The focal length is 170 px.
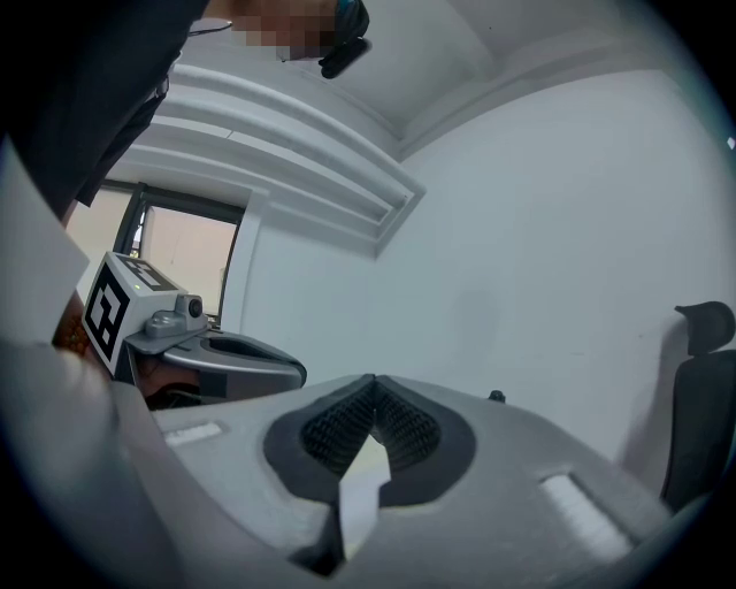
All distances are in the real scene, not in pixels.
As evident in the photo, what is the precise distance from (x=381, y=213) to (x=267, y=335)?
1397 millimetres

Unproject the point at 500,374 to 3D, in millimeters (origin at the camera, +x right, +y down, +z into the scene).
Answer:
(602, 377, 639)

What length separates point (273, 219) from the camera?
3.485 feet

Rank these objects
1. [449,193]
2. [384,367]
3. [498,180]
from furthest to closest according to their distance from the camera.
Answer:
1. [384,367]
2. [449,193]
3. [498,180]

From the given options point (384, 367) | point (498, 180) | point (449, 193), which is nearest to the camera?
point (498, 180)

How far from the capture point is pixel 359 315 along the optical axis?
1.425 meters

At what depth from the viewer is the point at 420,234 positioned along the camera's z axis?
1.178 meters

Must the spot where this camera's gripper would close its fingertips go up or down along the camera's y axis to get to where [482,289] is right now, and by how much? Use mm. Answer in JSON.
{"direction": "up", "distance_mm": 66}

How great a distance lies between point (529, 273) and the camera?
24.15 inches

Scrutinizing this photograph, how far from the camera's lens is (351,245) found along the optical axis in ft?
4.710

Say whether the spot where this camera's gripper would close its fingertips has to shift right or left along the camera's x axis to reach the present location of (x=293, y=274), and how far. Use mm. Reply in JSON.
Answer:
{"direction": "left", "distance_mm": 507}

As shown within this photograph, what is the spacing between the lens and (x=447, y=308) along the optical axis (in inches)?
36.57

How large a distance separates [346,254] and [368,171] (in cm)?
65.9

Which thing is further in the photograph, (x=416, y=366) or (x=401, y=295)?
(x=401, y=295)

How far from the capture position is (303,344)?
44.47 inches

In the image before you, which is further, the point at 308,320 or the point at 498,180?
the point at 308,320

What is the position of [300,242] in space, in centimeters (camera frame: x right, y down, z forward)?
(-48.9, -35.7, 117.8)

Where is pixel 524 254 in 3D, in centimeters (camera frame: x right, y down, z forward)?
(72.1, -17.1, 63.7)

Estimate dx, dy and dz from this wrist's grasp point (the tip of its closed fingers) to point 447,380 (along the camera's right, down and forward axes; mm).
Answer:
(435, 426, 732)

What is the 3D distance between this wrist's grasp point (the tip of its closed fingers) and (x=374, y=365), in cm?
133.9

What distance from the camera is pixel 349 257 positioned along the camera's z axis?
4.637 feet

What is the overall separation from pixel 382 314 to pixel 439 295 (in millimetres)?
510

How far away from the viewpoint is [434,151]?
1.147 m

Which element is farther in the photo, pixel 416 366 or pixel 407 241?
pixel 407 241

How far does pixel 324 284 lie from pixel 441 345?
2.913 feet

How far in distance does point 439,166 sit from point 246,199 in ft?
4.734

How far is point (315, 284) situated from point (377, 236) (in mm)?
748
